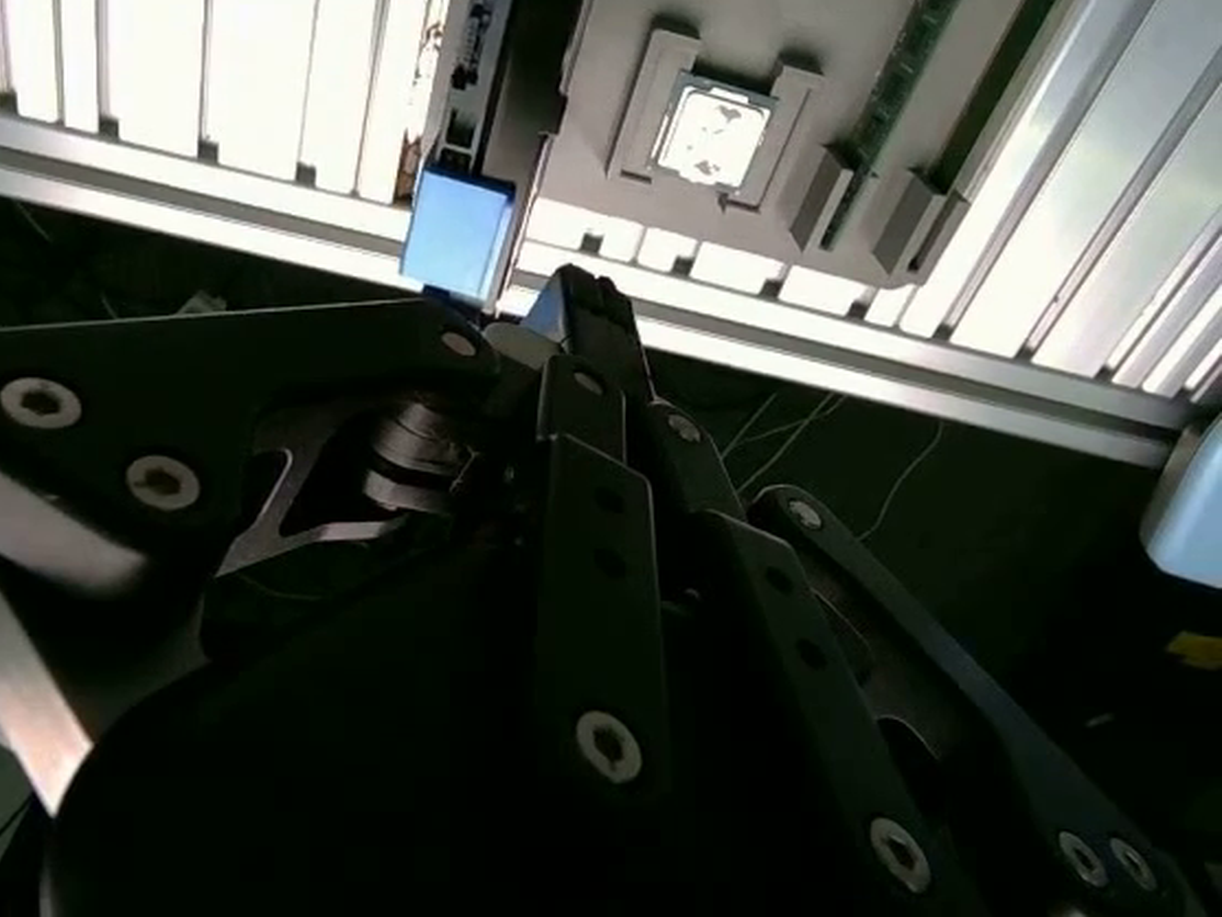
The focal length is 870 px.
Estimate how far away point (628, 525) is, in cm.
9.3
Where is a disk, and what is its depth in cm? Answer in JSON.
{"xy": [459, 229], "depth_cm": 18.9}
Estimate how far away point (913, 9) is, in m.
0.30
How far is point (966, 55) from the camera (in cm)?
30.5
